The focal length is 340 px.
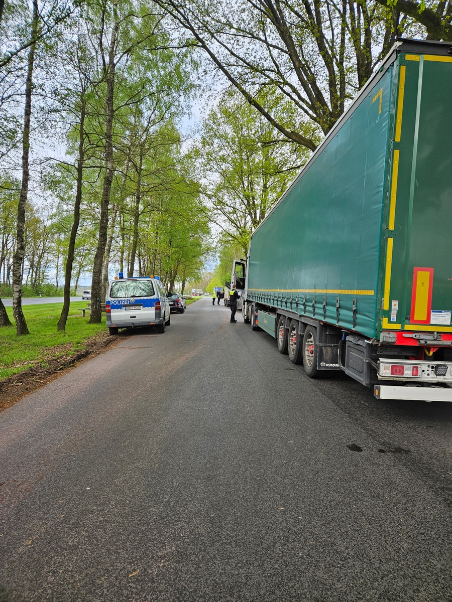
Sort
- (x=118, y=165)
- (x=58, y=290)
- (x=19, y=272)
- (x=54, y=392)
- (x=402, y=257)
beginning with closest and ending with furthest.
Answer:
(x=402, y=257) → (x=54, y=392) → (x=19, y=272) → (x=118, y=165) → (x=58, y=290)

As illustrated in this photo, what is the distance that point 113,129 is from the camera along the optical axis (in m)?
15.8

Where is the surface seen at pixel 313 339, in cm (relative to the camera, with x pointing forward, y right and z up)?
(634, 165, -73)

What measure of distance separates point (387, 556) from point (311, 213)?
5638 millimetres

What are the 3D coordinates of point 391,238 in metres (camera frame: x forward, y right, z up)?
(3.67, 1.82, 0.68)

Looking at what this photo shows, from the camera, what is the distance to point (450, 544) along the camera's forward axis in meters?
2.14

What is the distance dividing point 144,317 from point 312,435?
914 cm

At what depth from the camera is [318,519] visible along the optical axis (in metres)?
2.35

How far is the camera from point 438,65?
11.8 feet

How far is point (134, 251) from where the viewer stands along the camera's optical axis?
20.1m

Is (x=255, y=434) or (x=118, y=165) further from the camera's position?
(x=118, y=165)

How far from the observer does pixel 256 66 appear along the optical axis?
12.5 meters

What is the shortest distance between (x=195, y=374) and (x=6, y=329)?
28.7 feet

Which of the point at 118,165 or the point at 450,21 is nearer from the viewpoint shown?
the point at 450,21

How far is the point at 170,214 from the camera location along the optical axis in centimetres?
2003

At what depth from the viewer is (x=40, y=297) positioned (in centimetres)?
4538

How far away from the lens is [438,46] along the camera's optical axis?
3615mm

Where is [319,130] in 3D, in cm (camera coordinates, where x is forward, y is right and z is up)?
(1706, 477, 871)

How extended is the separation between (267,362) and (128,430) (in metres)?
4.39

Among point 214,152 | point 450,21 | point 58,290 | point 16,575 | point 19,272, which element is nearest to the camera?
point 16,575

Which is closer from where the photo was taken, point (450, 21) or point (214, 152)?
point (450, 21)

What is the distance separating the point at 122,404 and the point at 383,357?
11.5ft

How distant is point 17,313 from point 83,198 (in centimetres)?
1100
